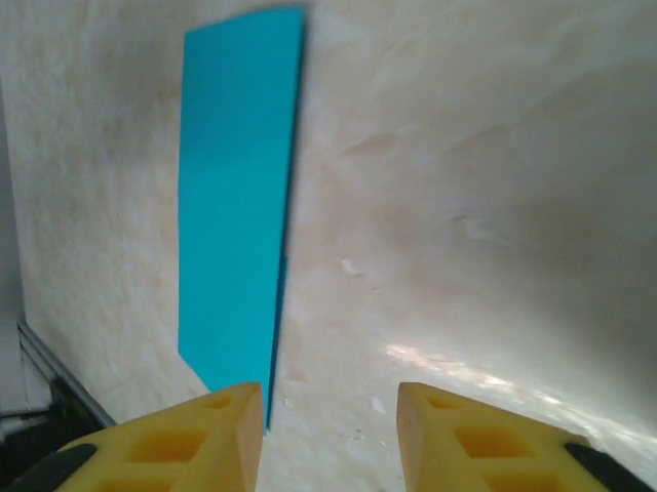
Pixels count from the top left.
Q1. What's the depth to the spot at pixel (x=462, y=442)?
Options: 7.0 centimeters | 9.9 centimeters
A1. 7.0 centimeters

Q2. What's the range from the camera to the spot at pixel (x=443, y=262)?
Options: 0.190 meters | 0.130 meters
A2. 0.130 meters

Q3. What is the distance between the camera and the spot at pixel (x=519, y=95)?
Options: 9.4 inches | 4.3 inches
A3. 4.3 inches

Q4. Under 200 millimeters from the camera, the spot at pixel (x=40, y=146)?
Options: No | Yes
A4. No

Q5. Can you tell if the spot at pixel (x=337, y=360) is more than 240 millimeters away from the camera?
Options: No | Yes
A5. No

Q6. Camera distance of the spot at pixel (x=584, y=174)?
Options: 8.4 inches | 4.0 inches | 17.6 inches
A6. 4.0 inches

